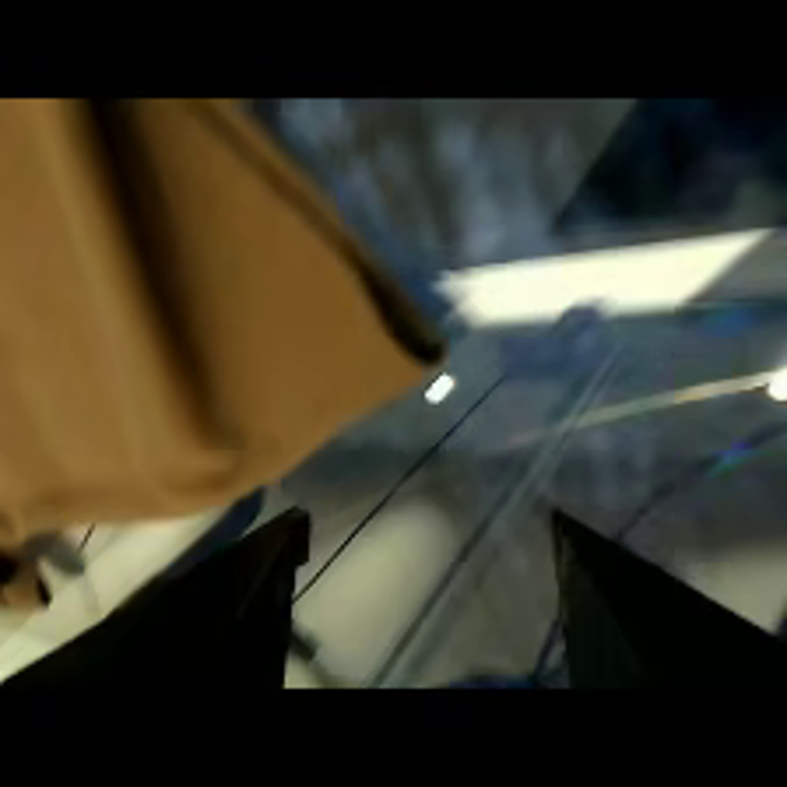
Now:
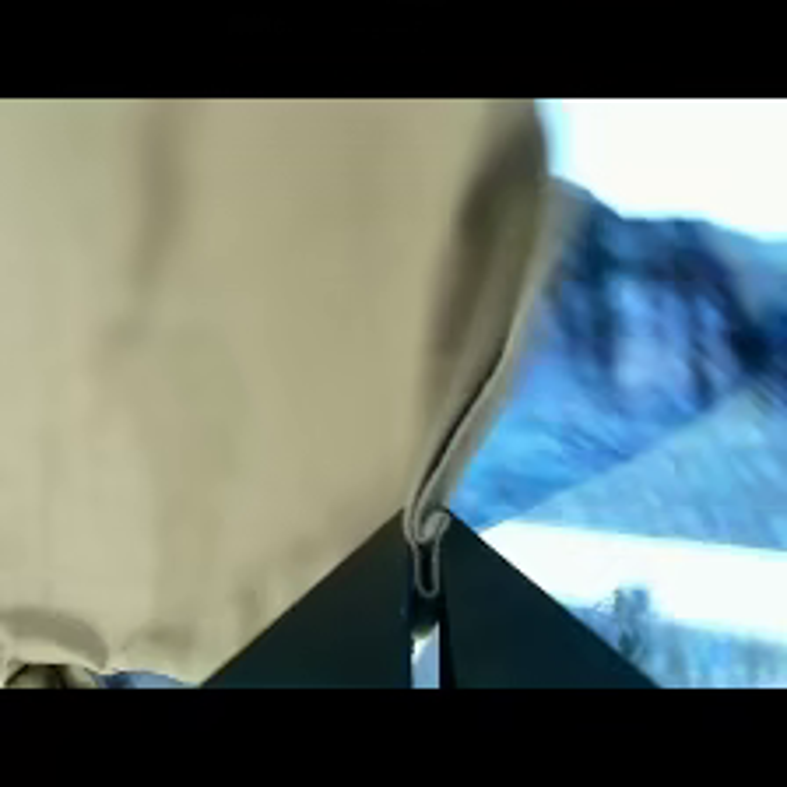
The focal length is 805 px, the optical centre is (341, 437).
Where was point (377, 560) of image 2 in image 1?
on the gripper
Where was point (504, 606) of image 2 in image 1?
on the gripper
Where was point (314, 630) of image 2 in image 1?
on the gripper
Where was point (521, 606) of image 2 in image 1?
on the gripper
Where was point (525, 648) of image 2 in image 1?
on the gripper
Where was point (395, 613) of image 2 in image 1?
on the gripper
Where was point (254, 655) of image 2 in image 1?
on the gripper
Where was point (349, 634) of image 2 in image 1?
on the gripper
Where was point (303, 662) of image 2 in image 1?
on the gripper
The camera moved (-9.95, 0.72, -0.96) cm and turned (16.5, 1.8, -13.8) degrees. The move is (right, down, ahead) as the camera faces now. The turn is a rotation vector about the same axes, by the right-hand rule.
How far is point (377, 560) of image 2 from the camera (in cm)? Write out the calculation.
In image 1: it moves with the camera, so can't triangulate
Estimated depth ~ 13.8 cm
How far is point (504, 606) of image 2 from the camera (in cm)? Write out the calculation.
In image 1: it moves with the camera, so can't triangulate
Estimated depth ~ 12.0 cm
